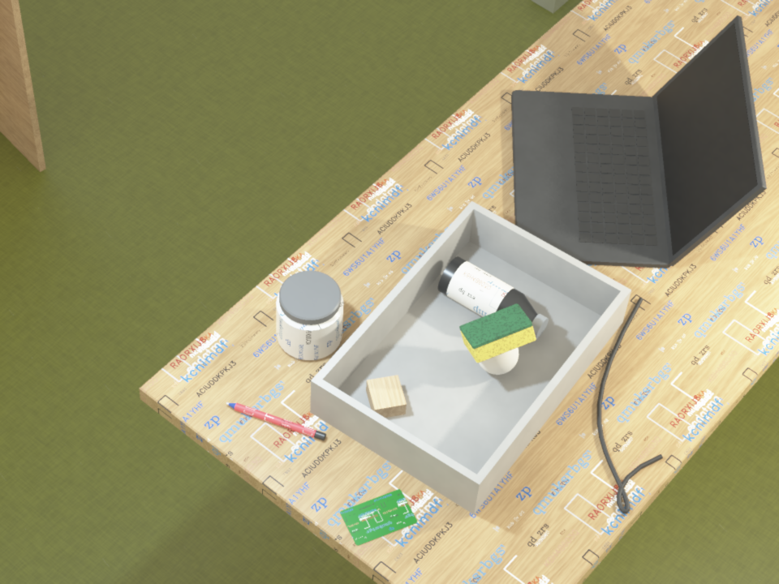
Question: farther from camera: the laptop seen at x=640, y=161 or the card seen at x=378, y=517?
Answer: laptop

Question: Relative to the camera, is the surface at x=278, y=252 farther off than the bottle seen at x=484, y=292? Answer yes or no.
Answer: yes

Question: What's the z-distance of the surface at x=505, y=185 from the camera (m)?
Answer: 2.54

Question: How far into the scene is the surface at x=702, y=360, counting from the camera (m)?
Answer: 2.37

